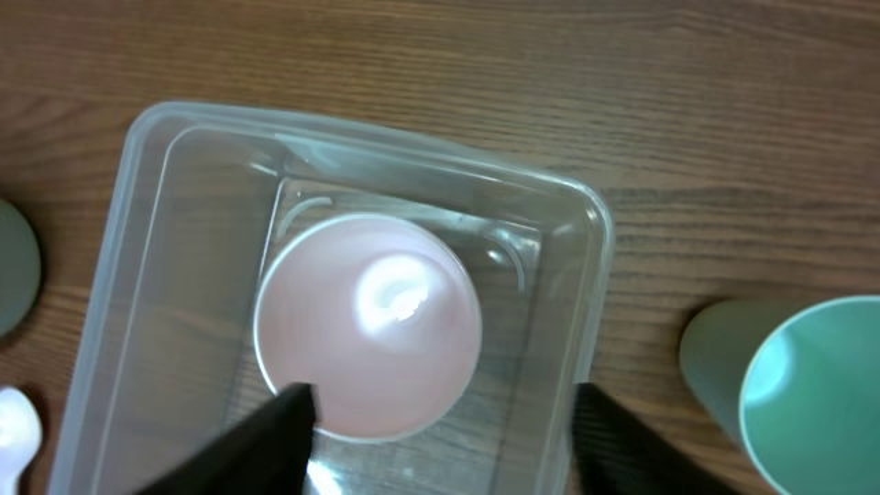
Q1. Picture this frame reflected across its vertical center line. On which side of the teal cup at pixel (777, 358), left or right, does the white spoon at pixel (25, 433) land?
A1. right

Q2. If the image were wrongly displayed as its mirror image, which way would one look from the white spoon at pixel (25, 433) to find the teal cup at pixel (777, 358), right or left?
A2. left

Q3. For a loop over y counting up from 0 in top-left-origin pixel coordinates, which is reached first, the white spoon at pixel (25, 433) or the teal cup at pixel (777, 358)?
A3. the teal cup

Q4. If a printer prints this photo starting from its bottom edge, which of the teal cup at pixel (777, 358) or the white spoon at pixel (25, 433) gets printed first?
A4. the white spoon

